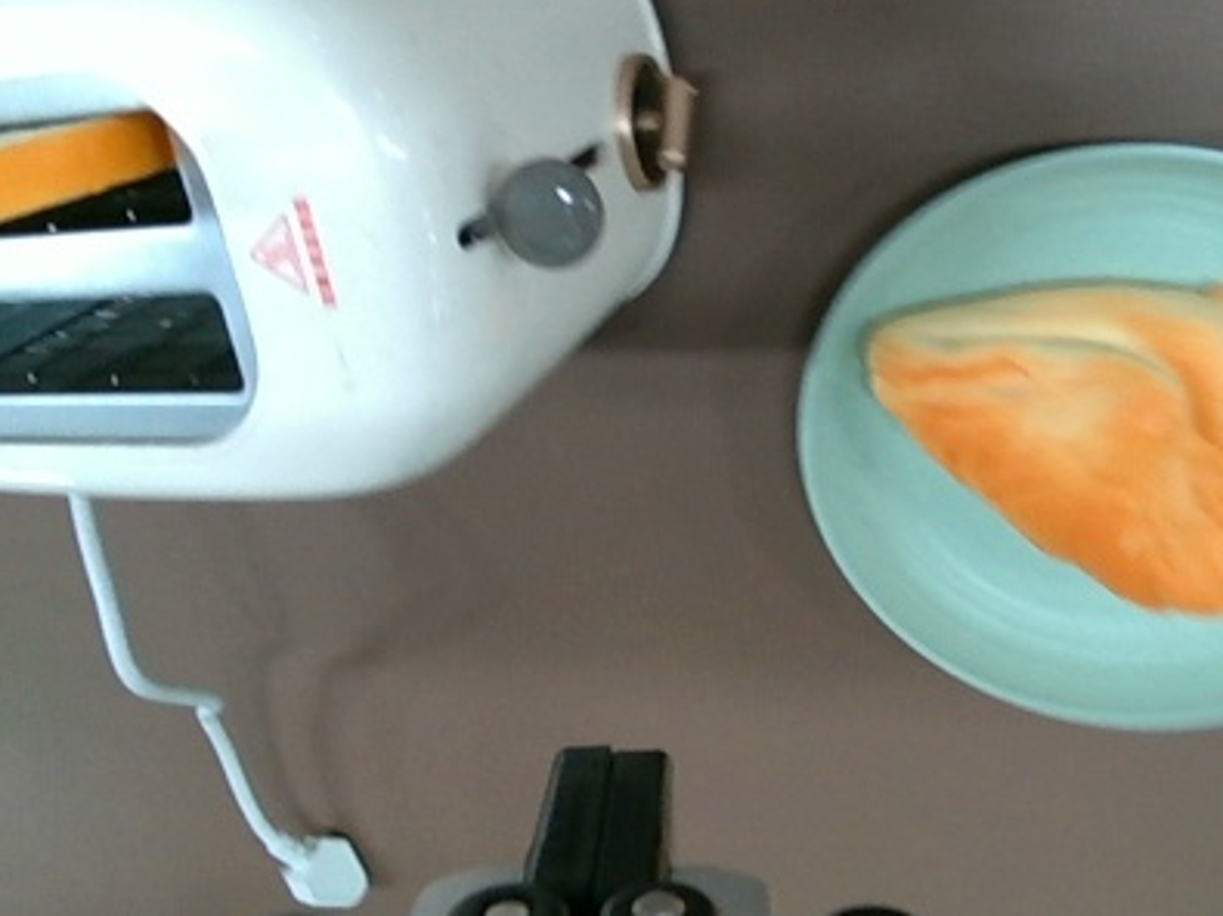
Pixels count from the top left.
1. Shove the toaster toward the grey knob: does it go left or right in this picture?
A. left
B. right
B.
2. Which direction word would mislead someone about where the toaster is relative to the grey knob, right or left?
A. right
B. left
A.
